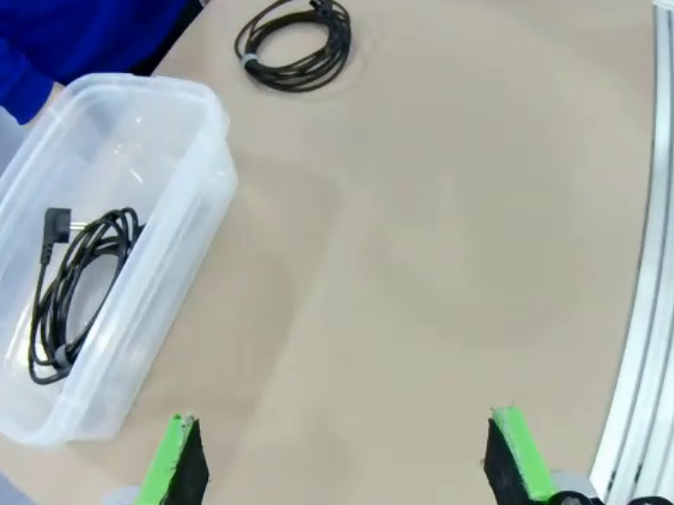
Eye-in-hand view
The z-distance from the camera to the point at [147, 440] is 16.2 in.
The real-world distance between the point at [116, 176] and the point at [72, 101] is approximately 4.0 in.
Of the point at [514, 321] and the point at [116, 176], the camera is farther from the point at [116, 176].
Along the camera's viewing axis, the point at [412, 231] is 18.1 in out.
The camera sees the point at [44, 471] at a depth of 16.2 in.
